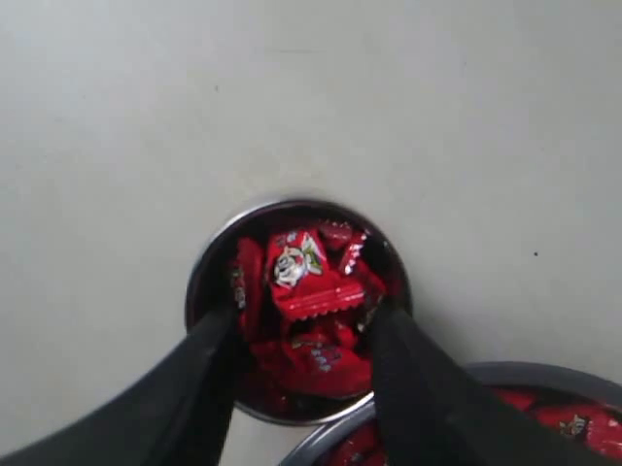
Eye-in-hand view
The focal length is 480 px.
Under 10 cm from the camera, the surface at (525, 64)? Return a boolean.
False
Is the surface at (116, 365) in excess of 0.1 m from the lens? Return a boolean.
True
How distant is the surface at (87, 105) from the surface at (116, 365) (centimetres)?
11.7
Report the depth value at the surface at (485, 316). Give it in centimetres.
22.3
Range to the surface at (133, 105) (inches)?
8.5
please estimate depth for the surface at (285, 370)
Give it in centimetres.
15.2
